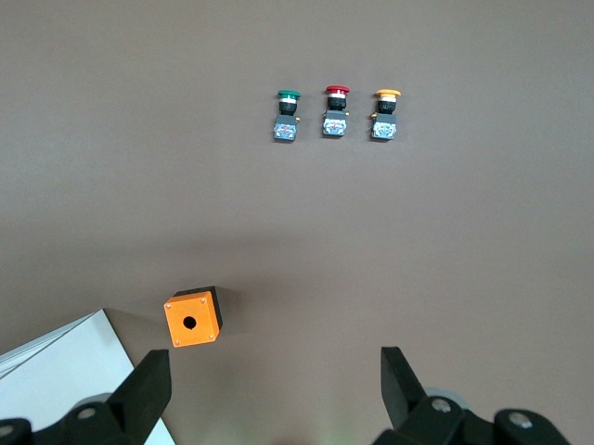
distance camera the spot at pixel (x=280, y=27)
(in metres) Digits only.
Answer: 0.585
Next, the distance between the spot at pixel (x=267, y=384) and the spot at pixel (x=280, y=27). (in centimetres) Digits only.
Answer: 63.2
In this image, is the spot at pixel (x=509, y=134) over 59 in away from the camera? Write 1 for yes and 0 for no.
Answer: 0
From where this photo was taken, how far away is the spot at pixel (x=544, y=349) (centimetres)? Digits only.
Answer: 66.1
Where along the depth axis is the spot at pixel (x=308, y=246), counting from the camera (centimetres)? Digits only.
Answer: 63.6
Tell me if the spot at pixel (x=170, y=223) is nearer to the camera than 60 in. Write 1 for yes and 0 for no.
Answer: 1
